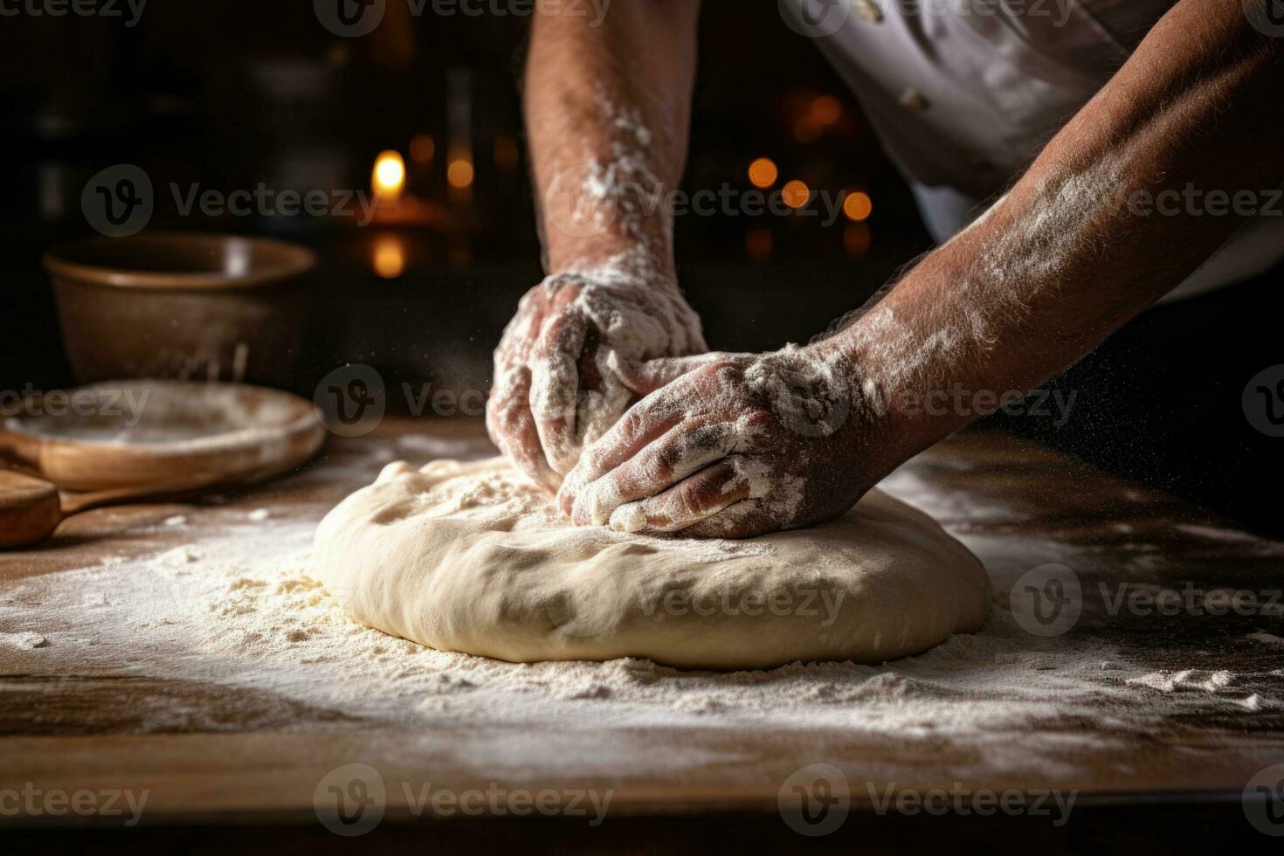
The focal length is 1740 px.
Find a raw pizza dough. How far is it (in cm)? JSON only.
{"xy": [637, 587], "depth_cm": 86.8}
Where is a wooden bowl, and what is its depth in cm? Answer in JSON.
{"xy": [180, 307], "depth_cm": 124.9}
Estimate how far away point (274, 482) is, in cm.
119.6
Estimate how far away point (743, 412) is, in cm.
89.4
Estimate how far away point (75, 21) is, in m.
1.595
